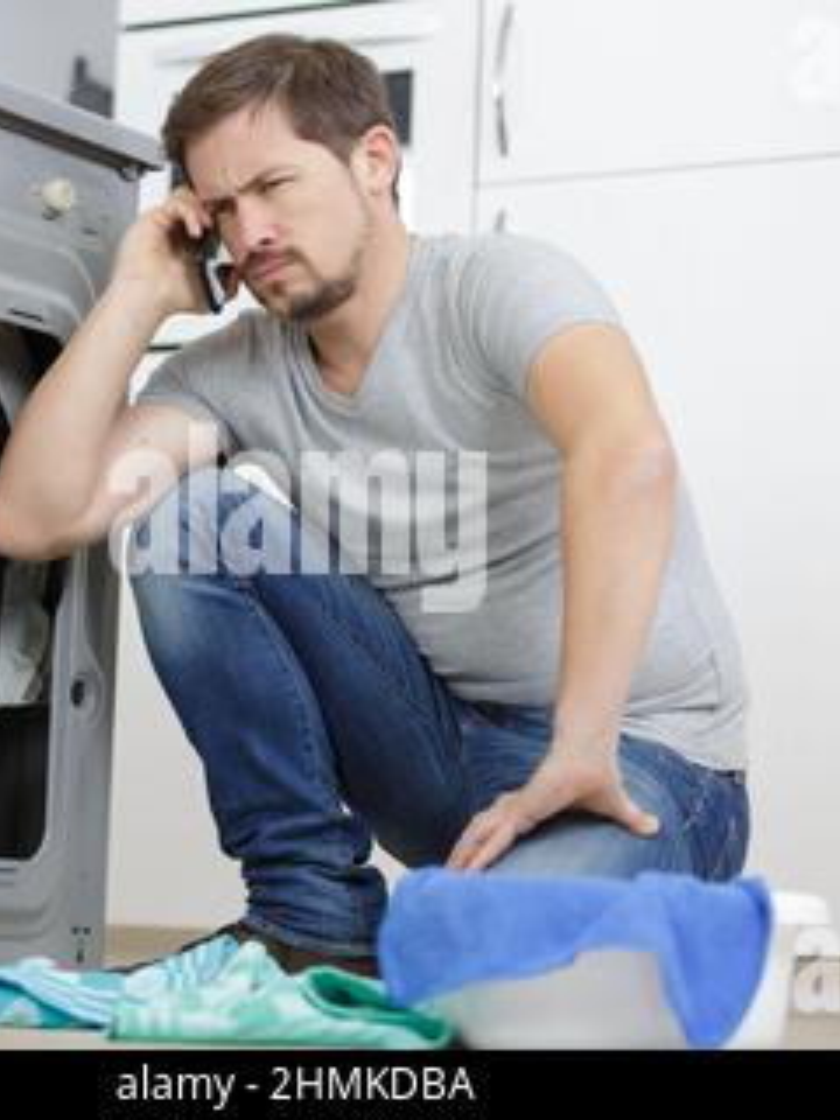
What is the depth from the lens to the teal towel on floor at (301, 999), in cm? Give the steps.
Edge pixels: (111, 1016), (451, 1026)
Real size across the line of sight ~ 20.1 cm
Apparent size = sqrt((451 - 111)**2 + (1026 - 1016)**2) = 340 px
Focal length ~ 2770 px
Distance = focal length * real size / apparent size = 2770 * 20.1 / 340 = 163.8 cm
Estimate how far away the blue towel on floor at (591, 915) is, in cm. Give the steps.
Edge pixels: (380, 950), (765, 965)
Real size across the line of sight ~ 20.9 cm
Apparent size = sqrt((765 - 380)**2 + (965 - 950)**2) = 385 px
Distance = focal length * real size / apparent size = 2770 * 20.9 / 385 = 150.4 cm
